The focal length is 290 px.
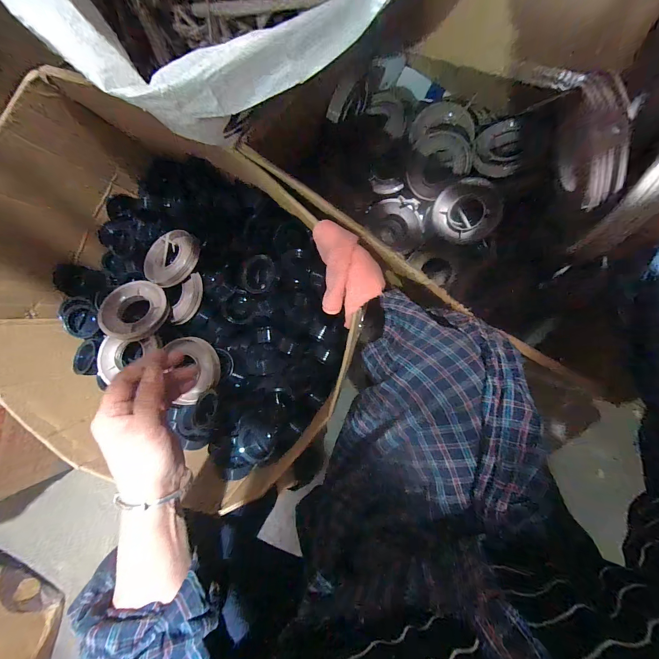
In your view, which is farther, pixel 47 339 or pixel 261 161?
pixel 47 339

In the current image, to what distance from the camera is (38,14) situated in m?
0.19

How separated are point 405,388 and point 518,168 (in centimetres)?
50.0

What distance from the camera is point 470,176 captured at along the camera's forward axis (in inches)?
23.04

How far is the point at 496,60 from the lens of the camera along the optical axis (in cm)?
47.5

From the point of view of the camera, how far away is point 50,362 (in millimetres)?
577

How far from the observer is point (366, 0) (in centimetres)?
22.0

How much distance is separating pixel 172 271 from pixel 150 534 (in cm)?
47.2

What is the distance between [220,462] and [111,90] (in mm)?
515

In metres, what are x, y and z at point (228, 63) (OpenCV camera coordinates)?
(-0.071, -0.188, 0.208)

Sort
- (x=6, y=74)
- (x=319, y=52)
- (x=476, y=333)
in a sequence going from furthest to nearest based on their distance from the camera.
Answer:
(x=6, y=74)
(x=476, y=333)
(x=319, y=52)

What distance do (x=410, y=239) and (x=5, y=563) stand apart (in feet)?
4.59

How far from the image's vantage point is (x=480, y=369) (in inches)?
10.66

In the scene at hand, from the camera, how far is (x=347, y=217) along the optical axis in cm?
37.4

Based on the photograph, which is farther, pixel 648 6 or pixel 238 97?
pixel 648 6

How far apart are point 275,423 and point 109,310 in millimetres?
388

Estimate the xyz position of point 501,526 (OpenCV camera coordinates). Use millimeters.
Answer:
(141, 161, 241)

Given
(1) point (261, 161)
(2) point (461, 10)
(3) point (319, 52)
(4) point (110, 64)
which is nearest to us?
(4) point (110, 64)

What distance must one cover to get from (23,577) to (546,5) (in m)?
1.76

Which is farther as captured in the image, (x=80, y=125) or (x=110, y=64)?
(x=80, y=125)

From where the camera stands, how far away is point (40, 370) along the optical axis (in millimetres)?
554

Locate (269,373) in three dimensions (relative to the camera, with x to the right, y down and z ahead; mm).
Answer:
(-111, 81, 546)

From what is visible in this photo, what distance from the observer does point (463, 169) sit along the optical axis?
1.932 feet
